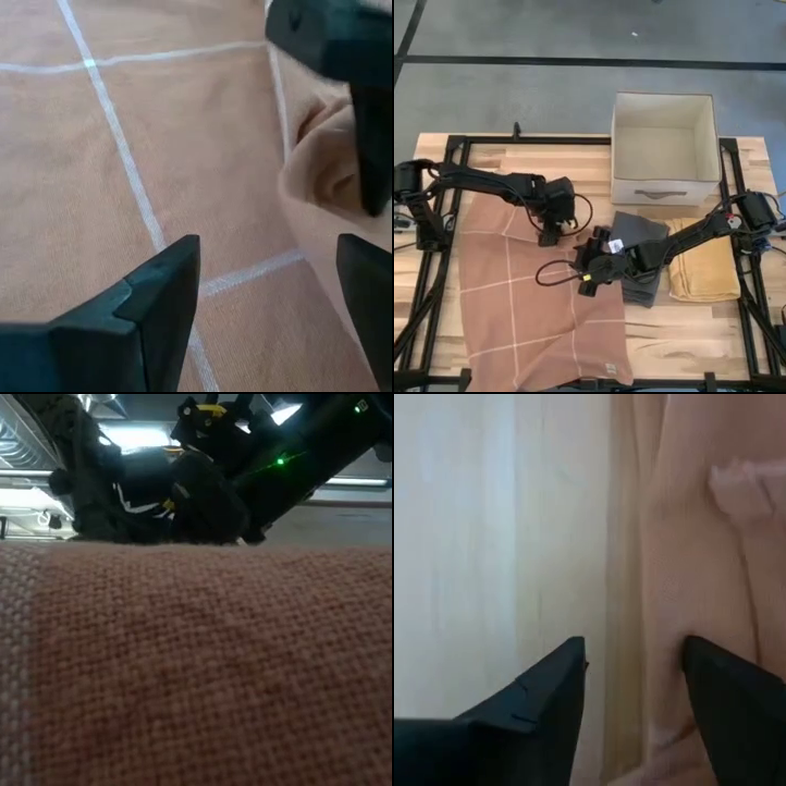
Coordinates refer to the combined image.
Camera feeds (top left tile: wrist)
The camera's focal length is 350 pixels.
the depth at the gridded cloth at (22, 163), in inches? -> 7.8
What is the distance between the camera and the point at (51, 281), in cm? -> 16.4
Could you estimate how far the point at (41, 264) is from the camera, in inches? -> 6.6
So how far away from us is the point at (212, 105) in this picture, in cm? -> 23.6
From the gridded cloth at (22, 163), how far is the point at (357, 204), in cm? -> 18.7
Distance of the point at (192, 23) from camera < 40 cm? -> yes
